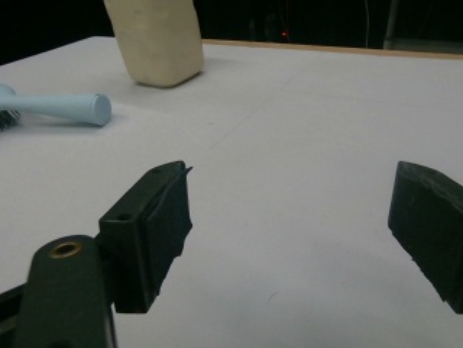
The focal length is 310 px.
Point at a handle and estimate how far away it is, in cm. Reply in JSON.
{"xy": [84, 108], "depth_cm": 29.6}
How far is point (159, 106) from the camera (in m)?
0.344
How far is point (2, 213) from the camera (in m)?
0.217
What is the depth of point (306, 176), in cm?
22.3
